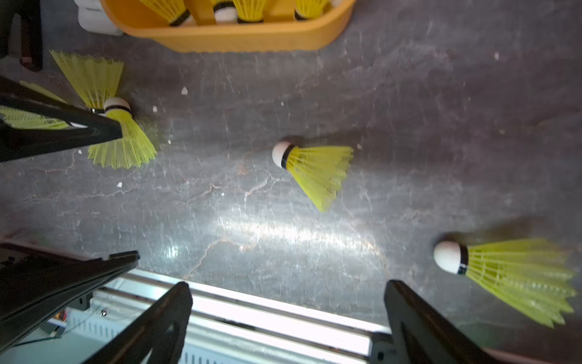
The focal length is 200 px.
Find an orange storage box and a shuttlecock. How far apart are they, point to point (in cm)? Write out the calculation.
Orange storage box: at (279, 34), depth ≈ 17.2 cm
Shuttlecock: at (518, 268), depth ≈ 16.5 cm
Difference across the image ≈ 26.5 cm
Depth difference = 17.2 - 16.5 = 0.7 cm
Straight-line distance = sqrt(difference across the image^2 + depth difference^2) = sqrt(26.5^2 + 0.7^2) = 26.5 cm
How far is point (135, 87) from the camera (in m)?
0.269
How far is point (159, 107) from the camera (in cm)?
26.4
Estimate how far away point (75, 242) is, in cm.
31.9
